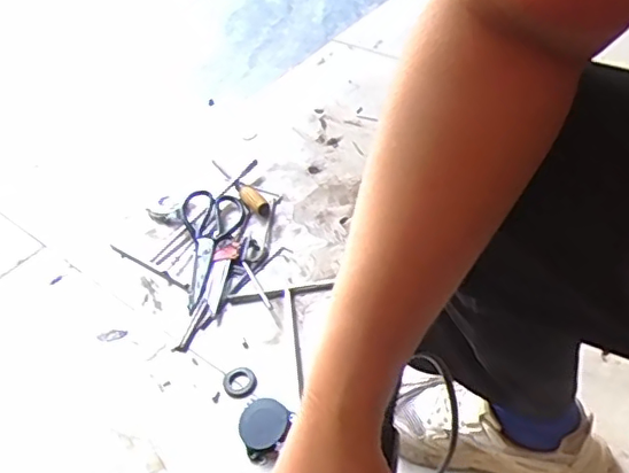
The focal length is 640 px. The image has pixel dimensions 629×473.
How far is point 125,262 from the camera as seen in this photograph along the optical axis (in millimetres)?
993

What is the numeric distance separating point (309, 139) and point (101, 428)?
0.64m

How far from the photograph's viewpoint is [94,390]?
0.83 meters

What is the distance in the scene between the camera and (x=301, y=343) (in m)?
0.88

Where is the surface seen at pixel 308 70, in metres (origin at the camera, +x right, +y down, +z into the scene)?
(-0.013, -0.353, 1.366)

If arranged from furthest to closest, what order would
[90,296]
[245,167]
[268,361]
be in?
1. [245,167]
2. [90,296]
3. [268,361]

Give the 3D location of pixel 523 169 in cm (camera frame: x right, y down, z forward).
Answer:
(10.4, -3.3, 31.9)

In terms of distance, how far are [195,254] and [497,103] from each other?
756 millimetres

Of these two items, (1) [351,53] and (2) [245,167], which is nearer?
(2) [245,167]

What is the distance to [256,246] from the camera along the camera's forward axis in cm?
100.5

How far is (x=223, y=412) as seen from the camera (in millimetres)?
802

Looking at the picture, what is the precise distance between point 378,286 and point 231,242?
0.73m

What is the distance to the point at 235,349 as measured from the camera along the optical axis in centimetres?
87.0

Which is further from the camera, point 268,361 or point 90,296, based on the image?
point 90,296

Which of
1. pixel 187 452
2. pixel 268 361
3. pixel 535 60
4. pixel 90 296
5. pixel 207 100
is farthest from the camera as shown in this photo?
pixel 207 100

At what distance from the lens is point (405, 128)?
1.008 ft

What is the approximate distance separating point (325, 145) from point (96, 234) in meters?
0.43

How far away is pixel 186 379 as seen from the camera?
2.765 ft

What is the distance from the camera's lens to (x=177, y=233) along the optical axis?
40.35 inches

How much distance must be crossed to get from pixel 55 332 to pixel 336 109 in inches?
26.19

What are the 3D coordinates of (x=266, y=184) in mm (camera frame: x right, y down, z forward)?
(-83, -91, 1119)

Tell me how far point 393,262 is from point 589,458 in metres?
0.50

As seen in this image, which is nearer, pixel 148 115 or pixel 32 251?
pixel 32 251
